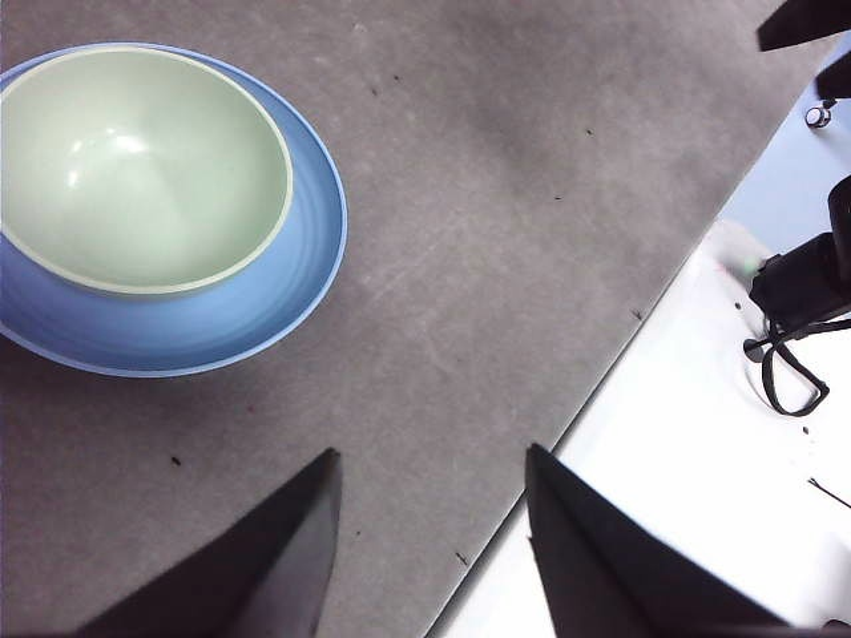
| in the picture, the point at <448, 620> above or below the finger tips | Below |
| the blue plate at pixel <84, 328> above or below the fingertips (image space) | Above |
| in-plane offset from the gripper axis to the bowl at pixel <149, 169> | Left by 16 cm and up by 3 cm |
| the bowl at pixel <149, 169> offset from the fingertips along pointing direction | 24 cm |
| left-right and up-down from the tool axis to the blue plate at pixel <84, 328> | Left by 16 cm and down by 3 cm |
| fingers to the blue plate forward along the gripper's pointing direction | 16 cm |
